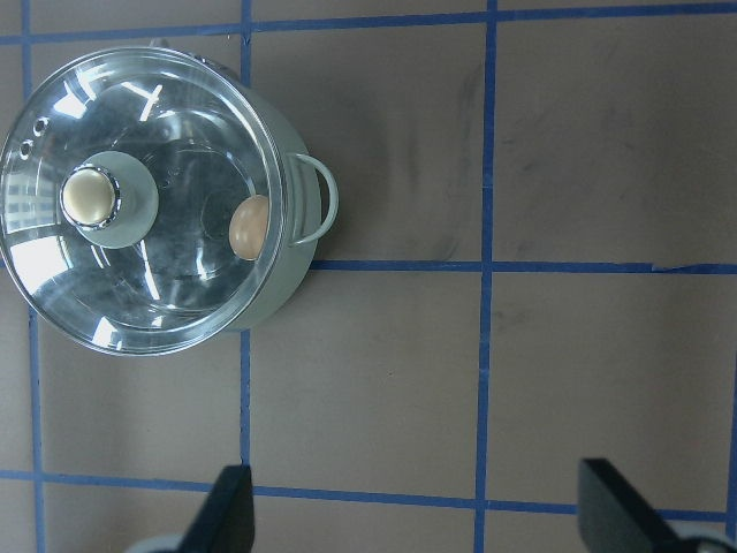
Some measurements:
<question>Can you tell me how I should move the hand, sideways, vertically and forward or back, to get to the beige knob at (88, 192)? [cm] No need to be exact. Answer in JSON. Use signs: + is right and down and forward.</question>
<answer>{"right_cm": -20, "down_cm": -10, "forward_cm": 21}</answer>
